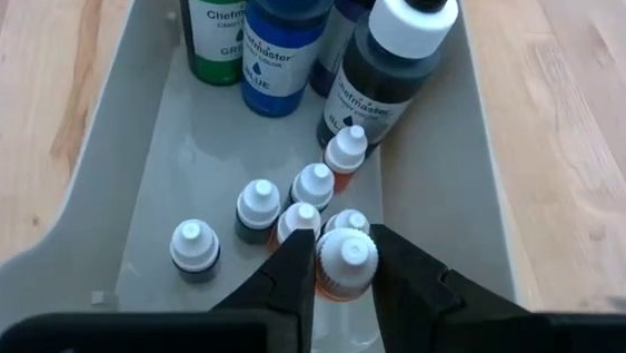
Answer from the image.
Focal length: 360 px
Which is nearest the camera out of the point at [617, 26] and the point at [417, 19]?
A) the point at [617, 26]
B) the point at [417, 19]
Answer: B
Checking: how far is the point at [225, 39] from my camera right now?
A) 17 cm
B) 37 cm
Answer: A
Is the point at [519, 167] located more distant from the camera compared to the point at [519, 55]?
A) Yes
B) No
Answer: B
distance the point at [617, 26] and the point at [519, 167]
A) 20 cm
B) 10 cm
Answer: A
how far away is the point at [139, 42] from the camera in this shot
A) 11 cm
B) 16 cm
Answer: B
